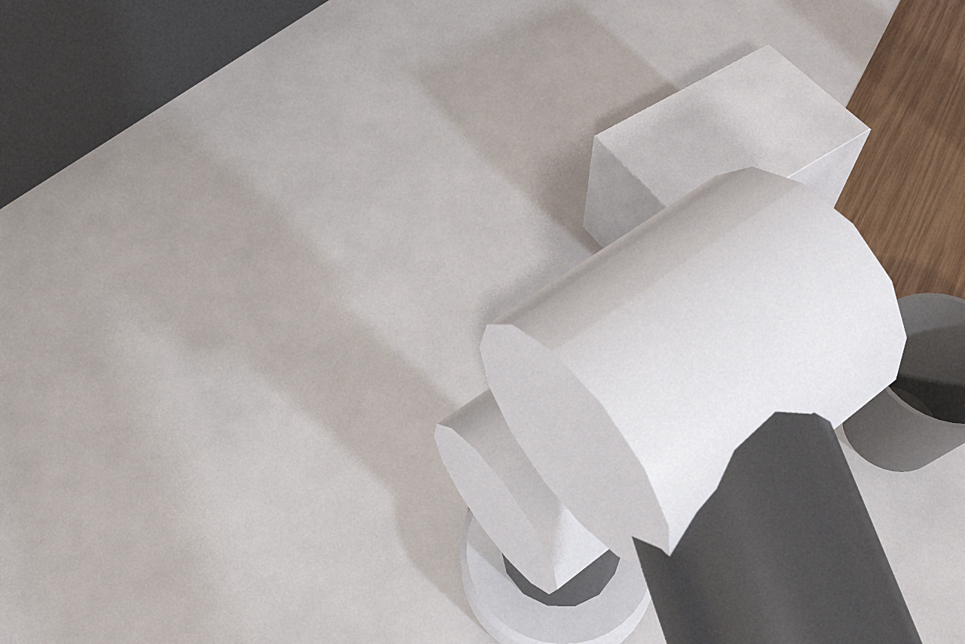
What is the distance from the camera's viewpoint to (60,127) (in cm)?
72.4

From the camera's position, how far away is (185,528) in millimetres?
592

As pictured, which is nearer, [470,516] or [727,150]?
[470,516]

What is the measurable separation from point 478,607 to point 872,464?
272mm

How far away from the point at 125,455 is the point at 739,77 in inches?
19.06

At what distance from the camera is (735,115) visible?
634mm

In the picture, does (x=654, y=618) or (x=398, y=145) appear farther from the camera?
(x=398, y=145)

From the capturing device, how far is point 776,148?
61.8cm

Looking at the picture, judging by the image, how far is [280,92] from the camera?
0.790 metres

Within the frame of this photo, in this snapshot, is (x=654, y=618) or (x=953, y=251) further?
(x=953, y=251)

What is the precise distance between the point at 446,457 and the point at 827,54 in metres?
0.562

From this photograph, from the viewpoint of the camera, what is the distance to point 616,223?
66.2 centimetres

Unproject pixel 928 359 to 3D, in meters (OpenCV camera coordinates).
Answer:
(0.284, 0.024, 0.604)

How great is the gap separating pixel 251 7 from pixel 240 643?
50.9 cm

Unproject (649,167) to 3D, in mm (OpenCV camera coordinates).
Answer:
(108, -100, 611)

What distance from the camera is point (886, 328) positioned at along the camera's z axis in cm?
27.6

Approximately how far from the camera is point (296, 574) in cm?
57.6
